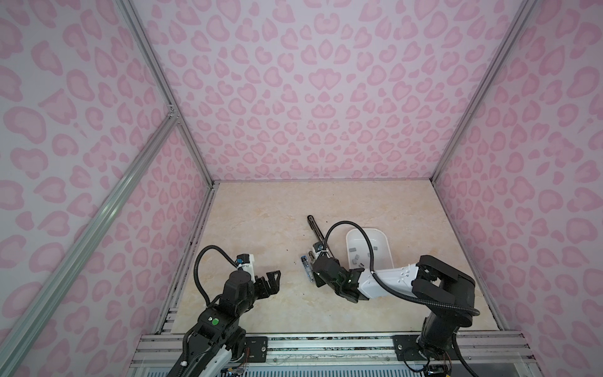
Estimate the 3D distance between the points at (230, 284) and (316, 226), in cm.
50.1
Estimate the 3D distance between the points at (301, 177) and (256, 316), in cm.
69.9
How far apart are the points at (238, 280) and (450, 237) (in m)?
0.908
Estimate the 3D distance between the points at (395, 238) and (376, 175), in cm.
38.5
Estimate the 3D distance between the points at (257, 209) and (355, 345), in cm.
68.9
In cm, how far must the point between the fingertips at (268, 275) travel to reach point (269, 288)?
9.4
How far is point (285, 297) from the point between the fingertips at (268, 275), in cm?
12.0
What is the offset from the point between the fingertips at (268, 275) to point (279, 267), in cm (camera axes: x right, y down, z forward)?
2.6, 0.7, 12.1
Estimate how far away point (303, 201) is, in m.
1.150
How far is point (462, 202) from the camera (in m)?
1.066
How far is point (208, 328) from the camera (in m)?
0.553
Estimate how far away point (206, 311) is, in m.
0.578
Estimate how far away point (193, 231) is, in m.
1.102
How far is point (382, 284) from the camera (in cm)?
54.2
